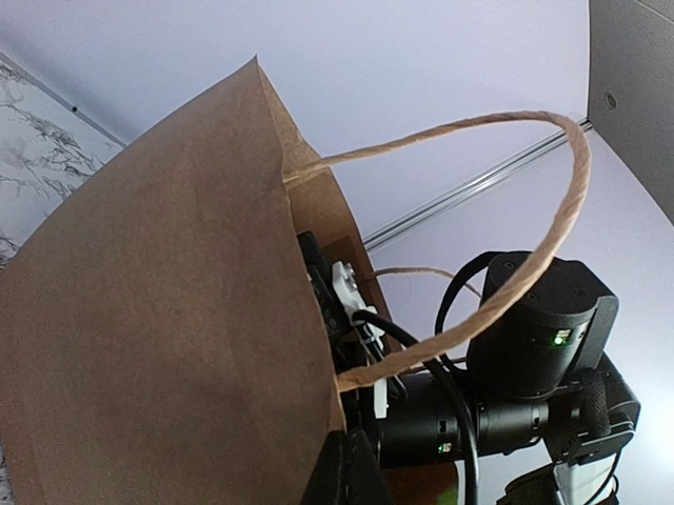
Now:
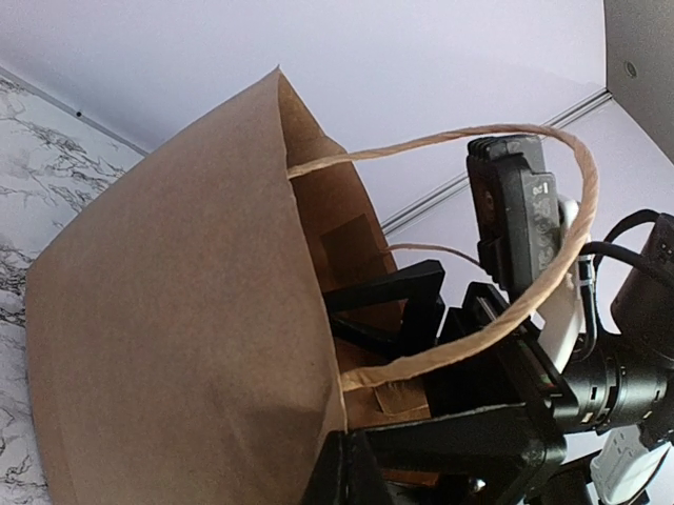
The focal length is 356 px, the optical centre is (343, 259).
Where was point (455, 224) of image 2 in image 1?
[434, 243]
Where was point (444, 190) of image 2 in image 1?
[426, 210]
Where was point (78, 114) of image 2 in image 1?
[74, 109]
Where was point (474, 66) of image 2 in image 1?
[461, 91]
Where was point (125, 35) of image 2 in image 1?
[129, 34]
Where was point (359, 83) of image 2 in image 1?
[351, 101]
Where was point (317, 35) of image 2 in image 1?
[315, 51]
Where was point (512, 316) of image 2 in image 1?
moved
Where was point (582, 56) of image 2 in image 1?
[566, 85]
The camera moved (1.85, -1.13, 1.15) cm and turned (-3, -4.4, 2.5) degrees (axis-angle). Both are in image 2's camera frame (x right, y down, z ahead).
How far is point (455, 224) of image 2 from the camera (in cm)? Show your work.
Same point in image 1: (434, 243)
Lens distortion: small
Without the rotation = (434, 243) rotated by (3, 4.4, -2.5) degrees = (463, 219)
Shift in x = 463 - 455 = 8 px, too small to triangulate
Estimated depth ≈ 89.2 cm
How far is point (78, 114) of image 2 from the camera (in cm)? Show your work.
Same point in image 1: (74, 109)
Lens distortion: too large to triangulate
Estimated depth ≈ 45.2 cm
